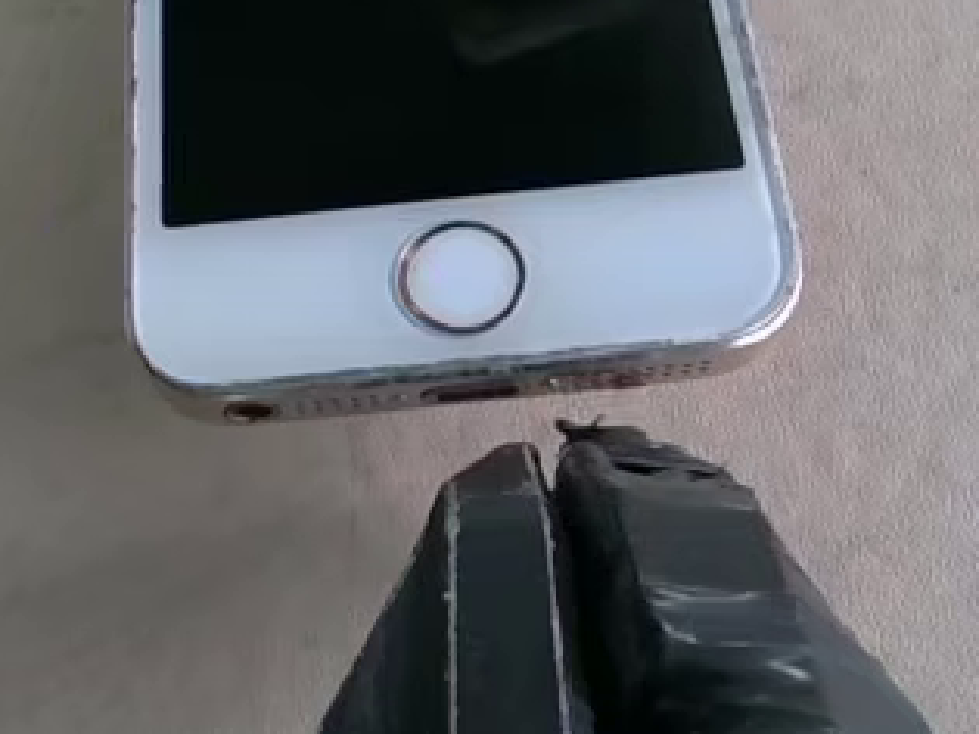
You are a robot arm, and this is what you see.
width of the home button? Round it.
1 cm
